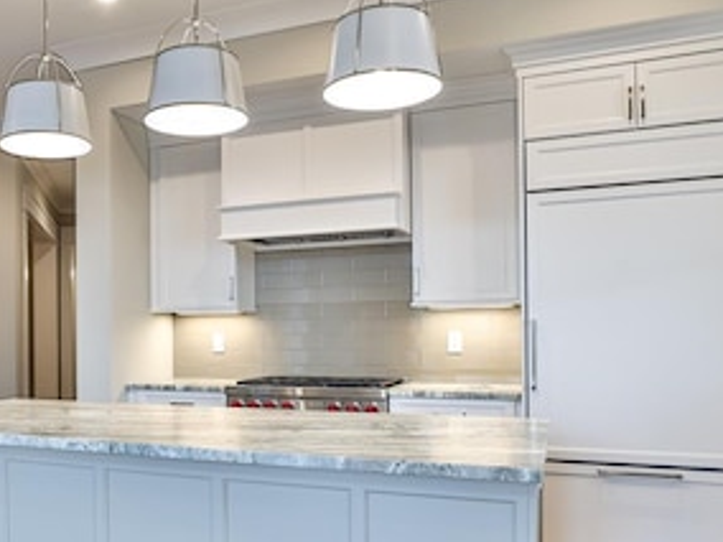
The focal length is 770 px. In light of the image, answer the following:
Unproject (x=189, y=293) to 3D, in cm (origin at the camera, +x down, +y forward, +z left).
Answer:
(14, 462, 106)

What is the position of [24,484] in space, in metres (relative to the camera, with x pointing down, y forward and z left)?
(0.73, 2.42, 1.15)

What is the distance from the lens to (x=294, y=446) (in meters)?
1.99

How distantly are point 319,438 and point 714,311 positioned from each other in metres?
2.18

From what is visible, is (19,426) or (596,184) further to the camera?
(596,184)

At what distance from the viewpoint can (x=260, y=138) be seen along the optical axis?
4.42 meters

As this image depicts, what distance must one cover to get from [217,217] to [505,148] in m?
1.63

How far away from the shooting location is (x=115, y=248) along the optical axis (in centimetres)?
429

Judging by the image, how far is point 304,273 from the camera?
484 centimetres

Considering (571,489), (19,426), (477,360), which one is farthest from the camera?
(477,360)

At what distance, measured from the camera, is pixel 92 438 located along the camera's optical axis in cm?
203

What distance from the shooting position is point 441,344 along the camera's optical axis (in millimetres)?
4604

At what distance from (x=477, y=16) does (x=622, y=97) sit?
73cm

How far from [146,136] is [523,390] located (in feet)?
8.69

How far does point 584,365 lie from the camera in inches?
147

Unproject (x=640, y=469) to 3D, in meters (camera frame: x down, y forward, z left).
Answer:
(0.90, 3.66, -1.20)

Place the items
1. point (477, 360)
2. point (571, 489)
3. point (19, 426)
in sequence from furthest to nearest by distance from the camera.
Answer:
point (477, 360)
point (571, 489)
point (19, 426)

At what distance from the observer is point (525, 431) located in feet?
7.90

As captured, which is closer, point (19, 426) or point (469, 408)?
point (19, 426)

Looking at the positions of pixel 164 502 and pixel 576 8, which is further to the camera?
pixel 576 8

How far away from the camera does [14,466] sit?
2429 millimetres

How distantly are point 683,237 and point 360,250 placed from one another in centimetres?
175

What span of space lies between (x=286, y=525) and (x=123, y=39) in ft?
10.0
